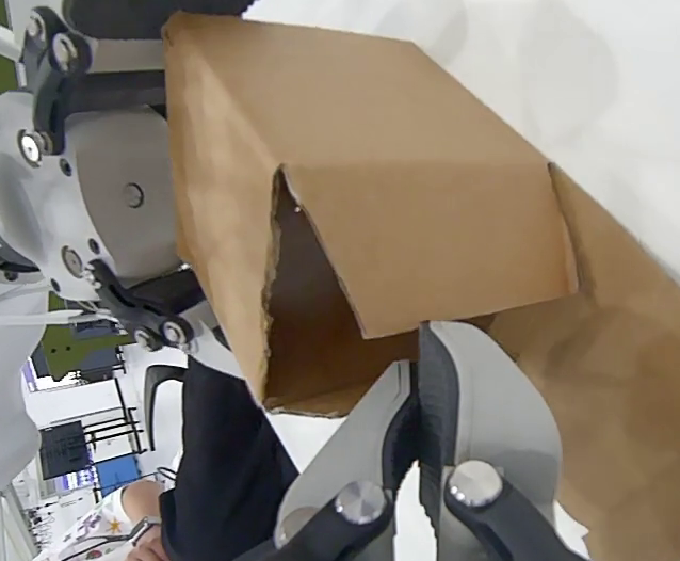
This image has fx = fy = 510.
- Can you tell me which is farther away, the spot at (405, 375) or the spot at (38, 245)?
- It's the spot at (38, 245).
- What's the depth of the spot at (1, 208) in this frame (centimeters)? No need to be exact.
- 20 centimeters, roughly.
- distance camera the spot at (132, 210)
Give it in centimeters. No need to be exact.
- The spot at (132, 210) sits about 19 centimeters away.
- Let me know the depth of the spot at (158, 161). Give it in centimeters. No need to be exact.
- It's roughly 20 centimeters from the lens.
- The spot at (573, 375) is how far from the spot at (132, 210) (centimeters)? No need to be exact.
- ~16 centimeters
- How far are the spot at (1, 208) and the spot at (158, 161) from each other (centimeters)? No need to be exact.
- It comes to 6 centimeters.
- Along the viewing direction, how far away is the spot at (573, 375) (centimeters)? No need to be exact.
- I'd estimate 13 centimeters.
- What distance is the spot at (180, 74) from the camera at (centimeters)? No need to be exact.
- Roughly 16 centimeters from the viewpoint.
